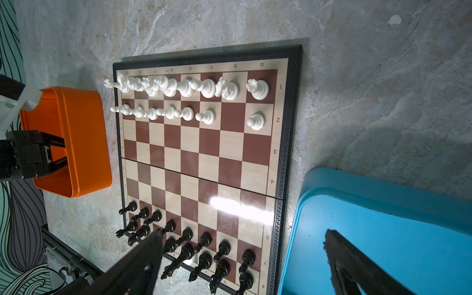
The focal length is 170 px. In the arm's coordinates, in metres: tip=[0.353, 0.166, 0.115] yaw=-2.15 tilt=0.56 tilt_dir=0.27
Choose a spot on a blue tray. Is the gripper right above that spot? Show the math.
Blue tray: at (408, 226)
Going straight down, the gripper lands at: (277, 186)
Offset right in the image ≈ 0.114 m
Offset up in the image ≈ -0.023 m
Image right, in the arm's axes = (cos(yaw), sin(yaw)) = (cos(-2.15), sin(-2.15)) = (-0.547, -0.837)
Image up, in the arm's axes = (-sin(yaw), cos(yaw)) = (0.837, -0.547)
Move = offset right × image right + offset up × image up = 0.114 × (-0.547, -0.837) + (-0.023) × (0.837, -0.547) = (-0.082, -0.083) m
Goal = tip + move = (0.353, 0.166) + (-0.082, -0.083) = (0.271, 0.083) m
Length of the move = √((-0.082)² + (-0.083)²) = 0.117 m
Lined up (within 0.02 m)? 0.117 ≥ 0.02, so no
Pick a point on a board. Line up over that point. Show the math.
Board: at (209, 174)
Going straight down, the gripper lands at: (277, 186)
Offset right in the image ≈ -0.088 m
Offset up in the image ≈ 0.002 m
Image right, in the arm's axes = (cos(yaw), sin(yaw)) = (cos(-2.15), sin(-2.15)) = (-0.547, -0.837)
Image up, in the arm's axes = (-sin(yaw), cos(yaw)) = (0.837, -0.547)
Move = offset right × image right + offset up × image up = -0.088 × (-0.547, -0.837) + 0.002 × (0.837, -0.547) = (0.050, 0.073) m
Goal = tip + move = (0.353, 0.166) + (0.050, 0.073) = (0.403, 0.239) m
Length of the move = √(0.050² + 0.073²) = 0.088 m
Lined up before the move (within 0.02 m)? 0.088 ≥ 0.02, so no
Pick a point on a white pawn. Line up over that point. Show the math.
White pawn: at (207, 117)
Going straight down, the gripper lands at: (277, 186)
Offset right in the image ≈ -0.084 m
Offset up in the image ≈ 0.070 m
Image right, in the arm's axes = (cos(yaw), sin(yaw)) = (cos(-2.15), sin(-2.15)) = (-0.547, -0.837)
Image up, in the arm's axes = (-sin(yaw), cos(yaw)) = (0.837, -0.547)
Move = offset right × image right + offset up × image up = -0.084 × (-0.547, -0.837) + 0.070 × (0.837, -0.547) = (0.105, 0.032) m
Goal = tip + move = (0.353, 0.166) + (0.105, 0.032) = (0.458, 0.198) m
Length of the move = √(0.105² + 0.032²) = 0.110 m
Lined up before the move (within 0.02 m)? 0.110 ≥ 0.02, so no
